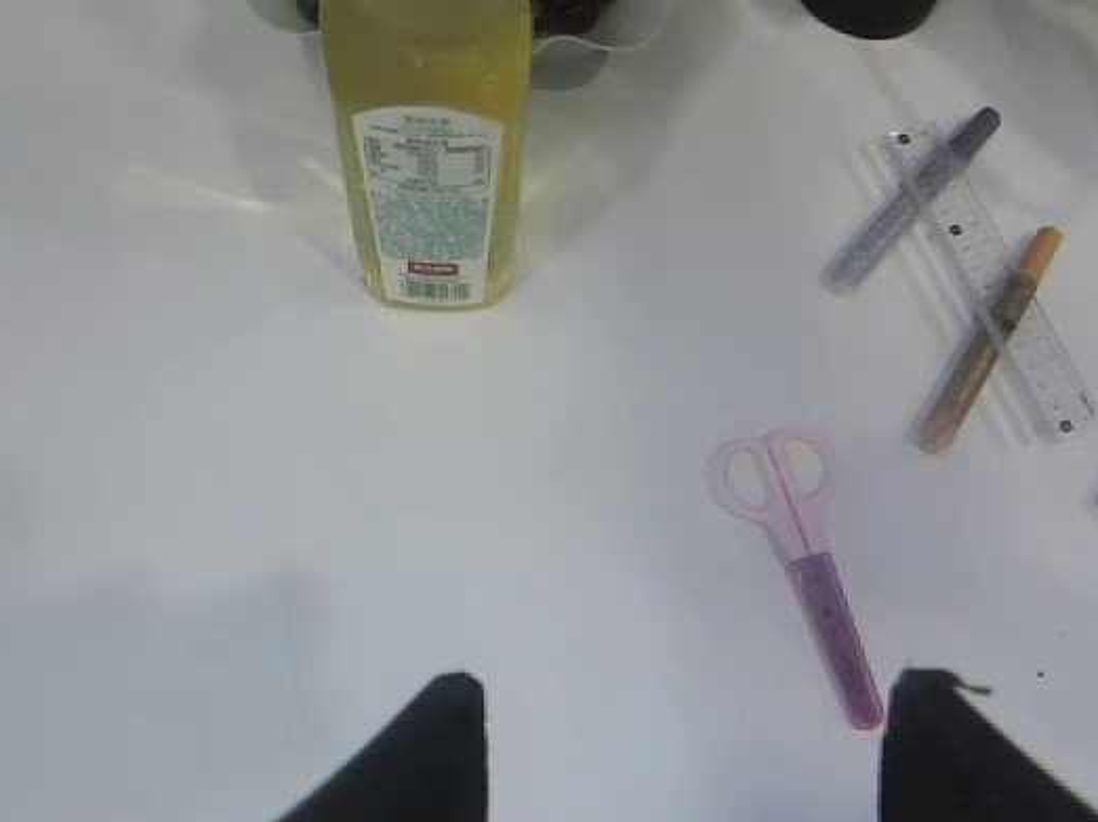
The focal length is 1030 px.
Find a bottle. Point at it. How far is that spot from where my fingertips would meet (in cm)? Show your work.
Where the fingertips would meet: pixel (687, 742), depth ≈ 12.0 cm
Bottle: pixel (430, 160), depth ≈ 32.4 cm
Forward = object depth − fingertip depth = 32.4 − 12.0 = 20.4 cm
Right of the fingertips ≈ -7.7 cm
Down from the fingertips ≈ -12.8 cm
Straight-line distance = √(forward² + right² + down²) = √(20.4² + (-7.7)² + (-12.8)²) = 25.3 cm
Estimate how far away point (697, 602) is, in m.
0.400
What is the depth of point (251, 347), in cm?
40.0
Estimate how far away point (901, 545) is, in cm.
42.4
